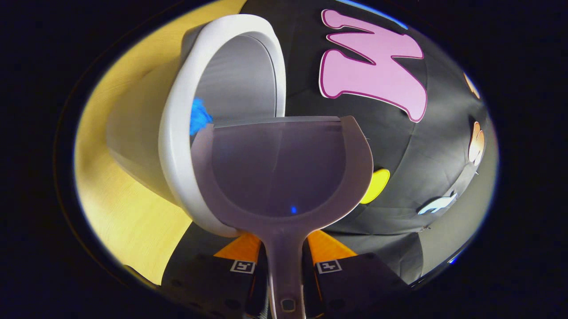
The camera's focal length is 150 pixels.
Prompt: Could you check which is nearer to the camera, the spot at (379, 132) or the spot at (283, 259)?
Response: the spot at (283, 259)

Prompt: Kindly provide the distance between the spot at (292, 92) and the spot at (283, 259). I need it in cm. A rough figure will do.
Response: 41 cm

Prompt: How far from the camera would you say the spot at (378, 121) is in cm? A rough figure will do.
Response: 33 cm

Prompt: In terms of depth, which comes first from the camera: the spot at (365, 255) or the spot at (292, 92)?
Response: the spot at (365, 255)

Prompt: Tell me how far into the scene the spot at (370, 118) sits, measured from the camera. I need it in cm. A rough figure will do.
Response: 33 cm

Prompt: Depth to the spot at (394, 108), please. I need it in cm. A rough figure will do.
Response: 29 cm

